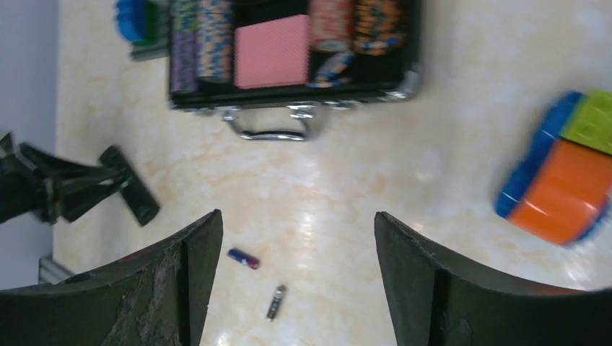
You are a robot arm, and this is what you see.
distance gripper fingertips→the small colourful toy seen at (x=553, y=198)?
That's about 152 millimeters.
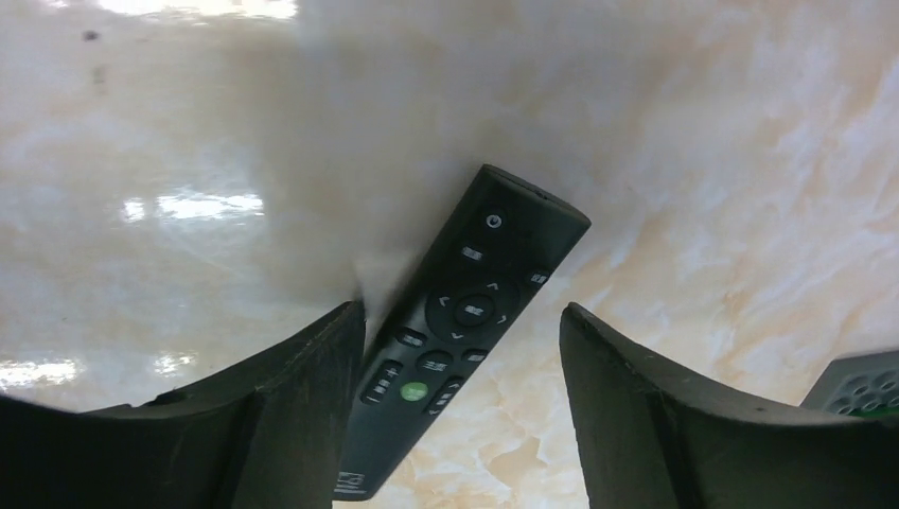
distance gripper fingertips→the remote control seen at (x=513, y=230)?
That's about 36 millimeters.
